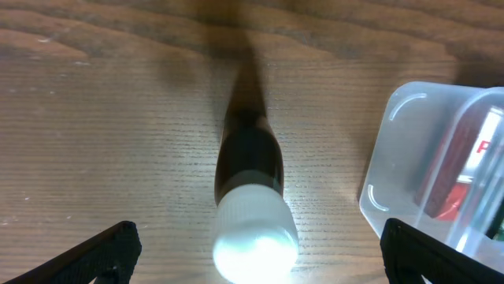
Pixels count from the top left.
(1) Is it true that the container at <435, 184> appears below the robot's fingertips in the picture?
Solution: no
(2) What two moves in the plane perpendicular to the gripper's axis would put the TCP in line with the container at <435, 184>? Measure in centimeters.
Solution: 13 to the right, 4 down
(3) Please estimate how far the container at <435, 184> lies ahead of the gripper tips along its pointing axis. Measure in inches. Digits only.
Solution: 3
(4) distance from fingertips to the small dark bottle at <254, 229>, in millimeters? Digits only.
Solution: 17
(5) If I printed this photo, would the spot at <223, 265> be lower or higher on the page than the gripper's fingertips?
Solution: lower
